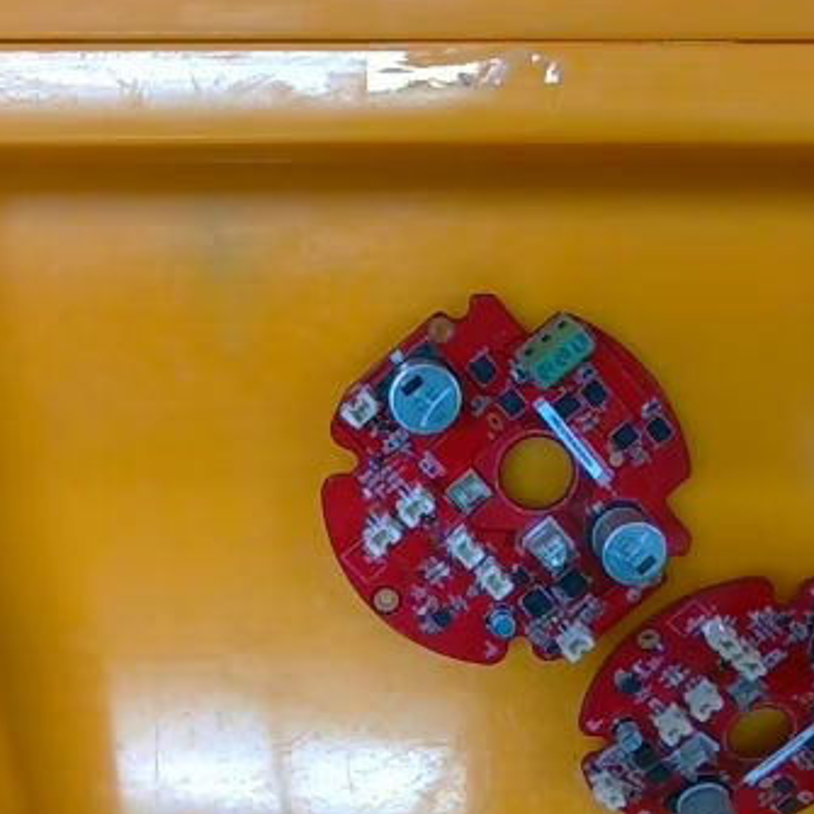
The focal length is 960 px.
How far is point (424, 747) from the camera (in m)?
0.274
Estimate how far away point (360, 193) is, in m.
0.218
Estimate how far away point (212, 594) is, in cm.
25.6
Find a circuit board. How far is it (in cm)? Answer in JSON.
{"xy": [428, 523], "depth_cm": 24.2}
